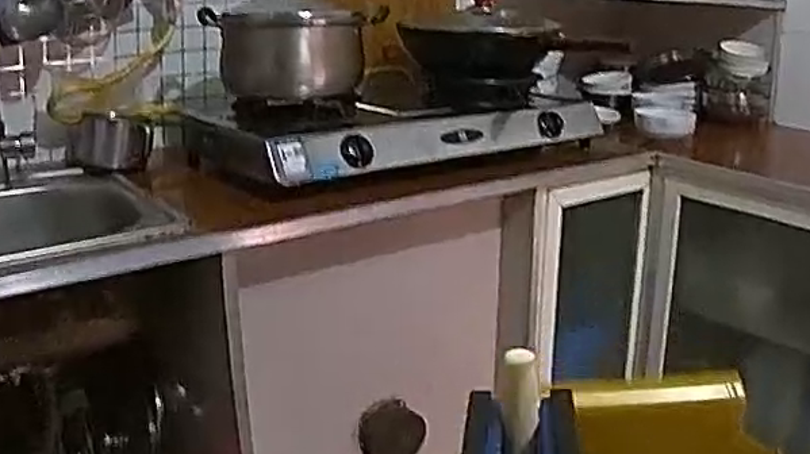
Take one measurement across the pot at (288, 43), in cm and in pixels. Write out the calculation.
Real size ≈ 29.3 cm
Opposite edges: (220, 71), (387, 13)
Apparent size = sqrt((387 - 220)^2 + (71 - 13)^2) = 177 px
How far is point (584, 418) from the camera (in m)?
0.352
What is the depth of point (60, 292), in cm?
96.7
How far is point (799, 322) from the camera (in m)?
1.509
